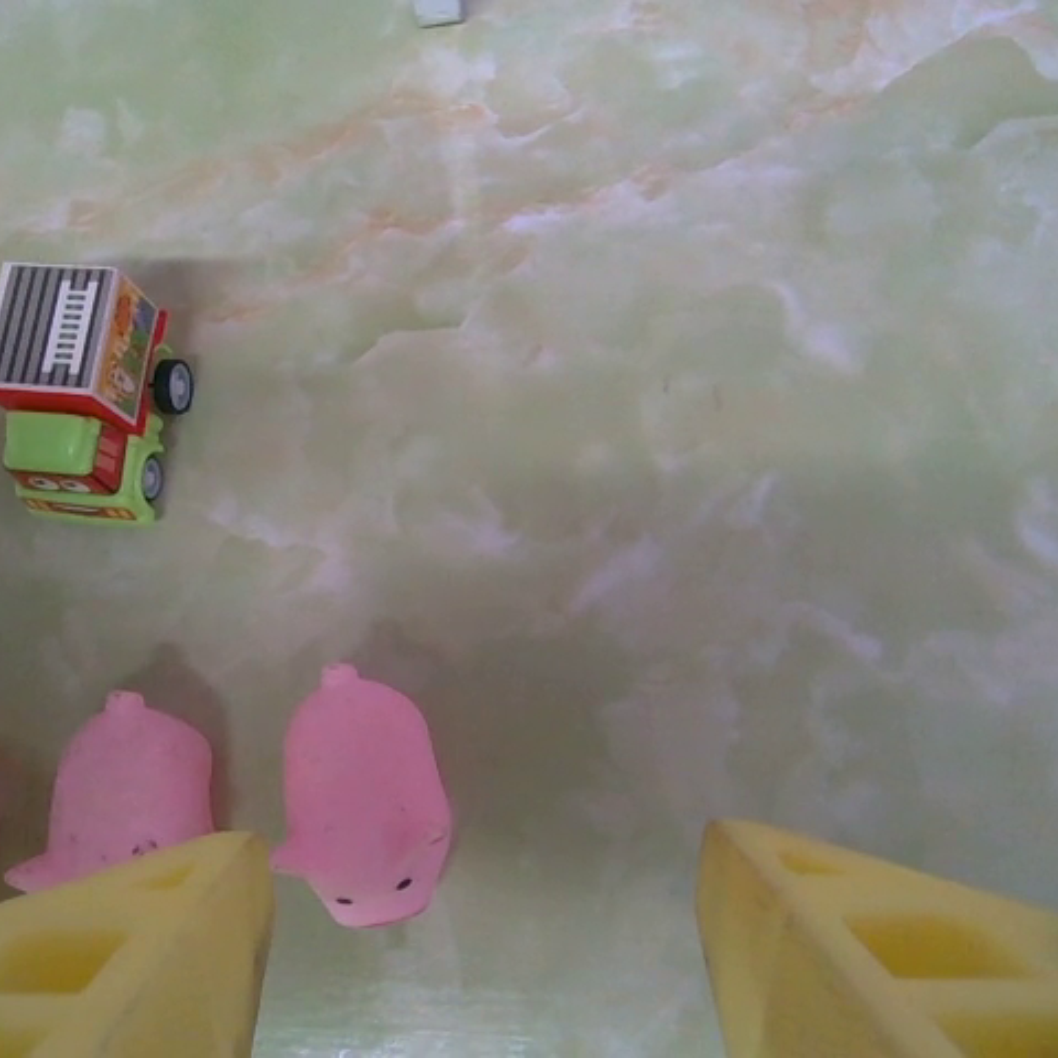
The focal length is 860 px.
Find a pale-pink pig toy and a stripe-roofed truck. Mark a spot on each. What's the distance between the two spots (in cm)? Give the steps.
Pale-pink pig toy: pixel (366, 803), depth: about 15.7 cm
Stripe-roofed truck: pixel (82, 373), depth: about 17.1 cm
Difference in the image plane: about 10.0 cm
Depth difference = 17.1 - 15.7 = 1.4 cm
Straight-line distance = sqrt(difference in the image plane^2 + depth difference^2) = sqrt(10.0^2 + 1.4^2) = 10.1 cm
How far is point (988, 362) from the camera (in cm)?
19.0
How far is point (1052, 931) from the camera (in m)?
0.065
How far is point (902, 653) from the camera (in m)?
0.178
